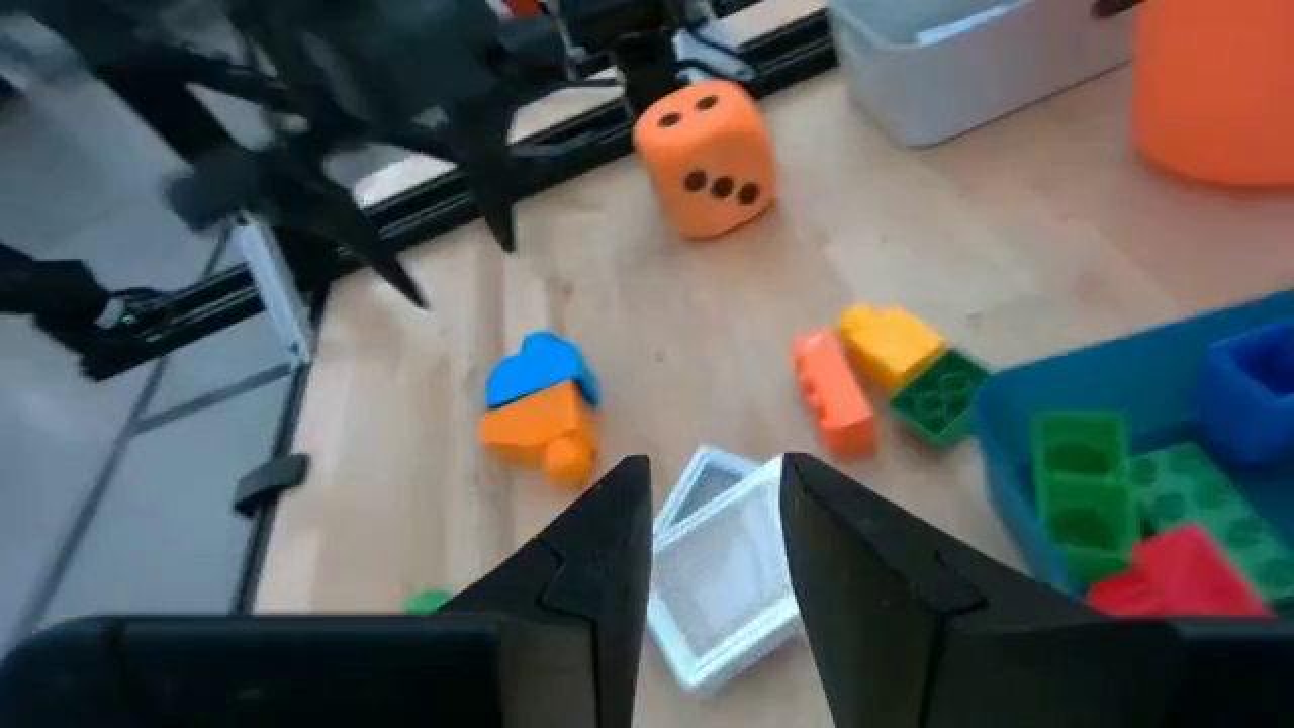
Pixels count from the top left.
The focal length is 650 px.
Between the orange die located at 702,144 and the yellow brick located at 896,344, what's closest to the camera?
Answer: the yellow brick
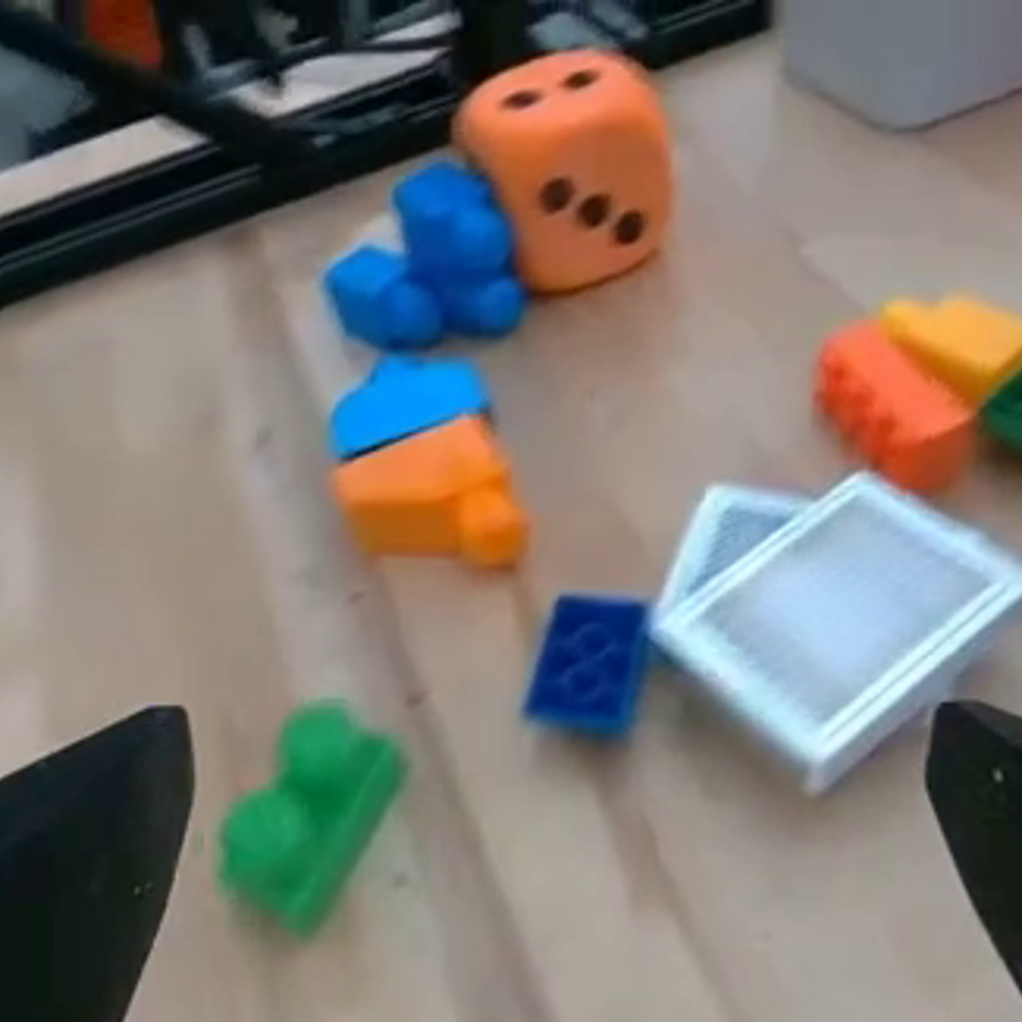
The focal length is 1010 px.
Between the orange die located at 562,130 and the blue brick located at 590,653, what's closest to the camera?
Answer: the blue brick
